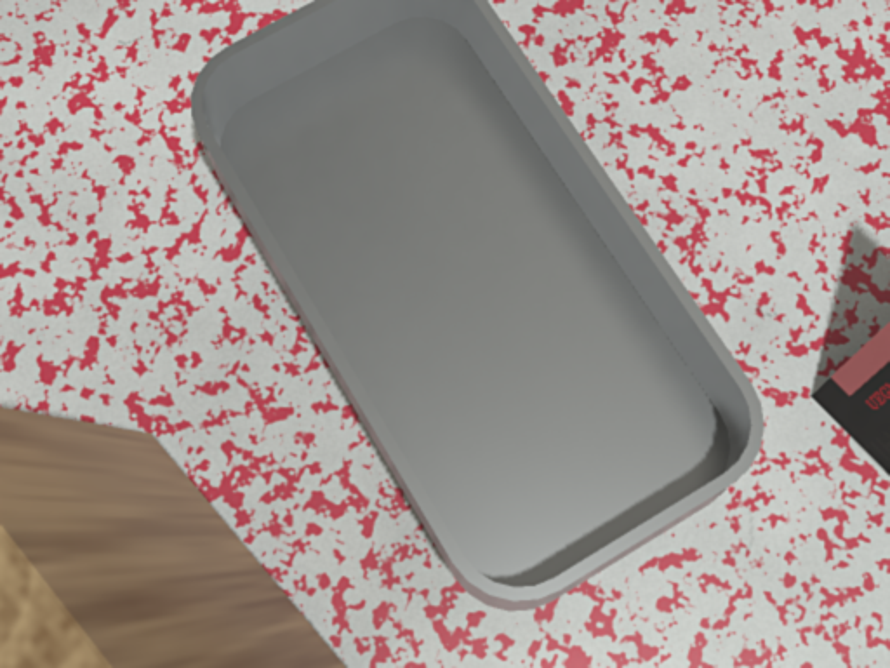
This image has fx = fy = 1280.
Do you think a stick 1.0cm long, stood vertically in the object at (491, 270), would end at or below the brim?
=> yes
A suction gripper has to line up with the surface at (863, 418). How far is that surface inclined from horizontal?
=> about 71 deg
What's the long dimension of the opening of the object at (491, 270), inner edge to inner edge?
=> about 12.2cm
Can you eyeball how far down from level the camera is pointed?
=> about 73 deg
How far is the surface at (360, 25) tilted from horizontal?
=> about 90 deg
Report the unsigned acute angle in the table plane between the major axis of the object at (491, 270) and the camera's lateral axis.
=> about 59 deg
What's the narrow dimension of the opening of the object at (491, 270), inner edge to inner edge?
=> about 6.0cm
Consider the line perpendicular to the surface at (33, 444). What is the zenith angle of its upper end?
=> about 78 deg
